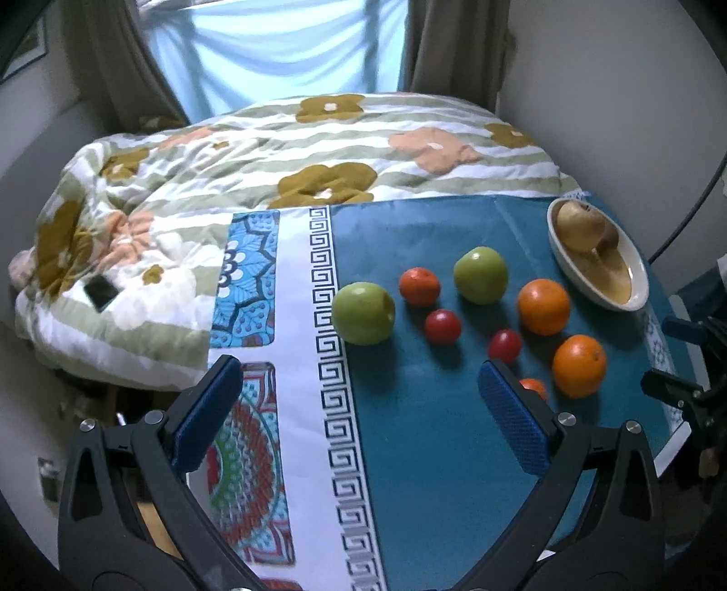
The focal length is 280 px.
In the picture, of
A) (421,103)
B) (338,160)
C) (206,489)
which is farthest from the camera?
(421,103)

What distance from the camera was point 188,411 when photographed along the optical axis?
2.63 inches

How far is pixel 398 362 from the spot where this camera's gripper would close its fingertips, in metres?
0.108

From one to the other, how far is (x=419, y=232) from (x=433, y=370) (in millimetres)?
161

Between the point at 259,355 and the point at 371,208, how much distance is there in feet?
0.713

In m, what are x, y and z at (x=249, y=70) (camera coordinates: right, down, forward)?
(-0.575, -1.041, 1.036)

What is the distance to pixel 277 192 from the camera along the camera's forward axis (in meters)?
0.659

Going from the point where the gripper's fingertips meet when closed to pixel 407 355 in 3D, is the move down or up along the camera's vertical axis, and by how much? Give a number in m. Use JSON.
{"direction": "down", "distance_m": 0.032}

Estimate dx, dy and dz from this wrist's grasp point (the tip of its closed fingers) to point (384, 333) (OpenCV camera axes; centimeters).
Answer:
(1.6, 0.8, 8.3)

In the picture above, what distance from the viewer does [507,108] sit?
3.660 ft

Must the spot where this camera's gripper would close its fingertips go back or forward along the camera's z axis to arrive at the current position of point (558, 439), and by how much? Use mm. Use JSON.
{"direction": "back", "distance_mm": 75}

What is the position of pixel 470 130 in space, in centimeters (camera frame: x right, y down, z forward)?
(39.7, -54.5, 88.0)

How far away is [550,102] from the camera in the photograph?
0.832 m

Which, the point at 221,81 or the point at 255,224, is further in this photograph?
the point at 221,81

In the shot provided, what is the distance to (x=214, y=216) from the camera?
0.619 meters

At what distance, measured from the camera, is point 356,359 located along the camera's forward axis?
0.751ft

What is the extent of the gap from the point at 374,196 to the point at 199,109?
4.128ft

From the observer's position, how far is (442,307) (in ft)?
0.853

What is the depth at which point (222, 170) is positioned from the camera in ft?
2.351

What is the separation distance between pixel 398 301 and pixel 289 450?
16.5 centimetres

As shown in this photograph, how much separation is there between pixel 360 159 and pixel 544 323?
2.126 ft

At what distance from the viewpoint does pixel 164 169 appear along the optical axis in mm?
711

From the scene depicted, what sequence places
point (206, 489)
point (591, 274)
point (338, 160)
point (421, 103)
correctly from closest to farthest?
point (206, 489), point (591, 274), point (338, 160), point (421, 103)

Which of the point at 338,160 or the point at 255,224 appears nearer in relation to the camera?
the point at 255,224

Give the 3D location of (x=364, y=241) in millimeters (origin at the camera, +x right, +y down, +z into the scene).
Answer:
(1, -40, 308)

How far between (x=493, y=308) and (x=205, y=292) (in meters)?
0.478

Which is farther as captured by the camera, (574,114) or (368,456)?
(574,114)
